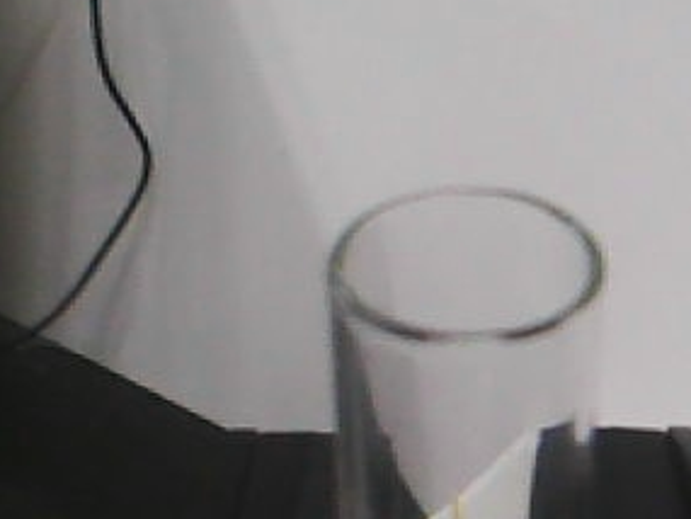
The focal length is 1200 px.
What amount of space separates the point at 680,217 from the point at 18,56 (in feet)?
2.23

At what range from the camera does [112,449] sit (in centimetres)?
99.6

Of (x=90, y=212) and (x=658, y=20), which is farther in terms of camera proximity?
(x=90, y=212)

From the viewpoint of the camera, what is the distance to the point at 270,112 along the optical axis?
929 millimetres

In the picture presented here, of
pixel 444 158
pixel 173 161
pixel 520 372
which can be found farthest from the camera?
pixel 173 161

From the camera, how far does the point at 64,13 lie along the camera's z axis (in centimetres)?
107.3

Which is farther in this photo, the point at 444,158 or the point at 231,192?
the point at 231,192

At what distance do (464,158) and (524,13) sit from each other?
108 mm

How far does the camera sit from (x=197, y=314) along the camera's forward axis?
1.02 metres

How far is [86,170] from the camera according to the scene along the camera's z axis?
3.551 ft

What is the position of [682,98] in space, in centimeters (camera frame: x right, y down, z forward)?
(19.4, -9.3, 67.5)

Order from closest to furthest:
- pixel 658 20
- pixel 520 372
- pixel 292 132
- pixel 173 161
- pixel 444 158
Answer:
pixel 520 372 → pixel 658 20 → pixel 444 158 → pixel 292 132 → pixel 173 161

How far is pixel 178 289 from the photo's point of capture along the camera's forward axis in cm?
103.9

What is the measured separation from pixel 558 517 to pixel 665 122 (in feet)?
2.03

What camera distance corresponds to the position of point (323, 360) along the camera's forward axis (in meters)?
0.89

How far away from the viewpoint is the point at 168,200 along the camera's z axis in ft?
3.38

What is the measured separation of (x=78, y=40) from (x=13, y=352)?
29.6 cm

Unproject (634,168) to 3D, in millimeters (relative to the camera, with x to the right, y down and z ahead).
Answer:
(172, -54, 705)

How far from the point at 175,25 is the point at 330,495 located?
927 millimetres

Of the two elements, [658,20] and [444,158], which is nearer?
[658,20]

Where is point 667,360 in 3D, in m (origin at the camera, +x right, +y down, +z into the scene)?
(0.192, 0.060, 0.707)

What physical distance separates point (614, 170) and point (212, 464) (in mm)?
419

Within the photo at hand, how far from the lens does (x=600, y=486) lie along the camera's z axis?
0.10 meters
